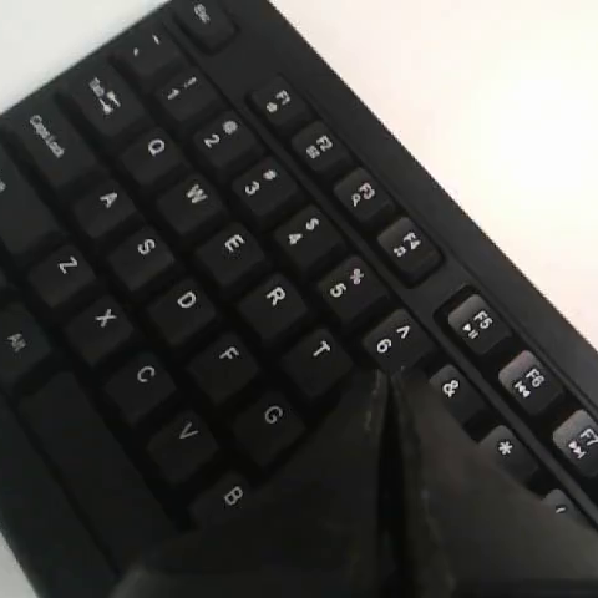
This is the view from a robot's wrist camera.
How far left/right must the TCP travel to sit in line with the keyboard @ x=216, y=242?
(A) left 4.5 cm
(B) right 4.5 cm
A
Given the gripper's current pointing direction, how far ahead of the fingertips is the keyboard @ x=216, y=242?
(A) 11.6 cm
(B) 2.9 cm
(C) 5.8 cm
C
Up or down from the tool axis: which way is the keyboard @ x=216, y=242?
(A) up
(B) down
A
